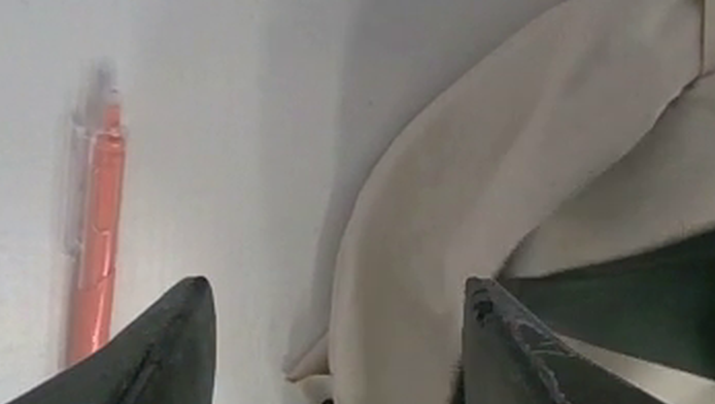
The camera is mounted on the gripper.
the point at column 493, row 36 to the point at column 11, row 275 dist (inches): 7.8
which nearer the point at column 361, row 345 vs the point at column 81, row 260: point at column 81, row 260
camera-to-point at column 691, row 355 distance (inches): 11.1
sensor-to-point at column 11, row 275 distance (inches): 10.8
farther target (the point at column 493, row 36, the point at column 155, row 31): point at column 493, row 36
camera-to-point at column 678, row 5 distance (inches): 14.1
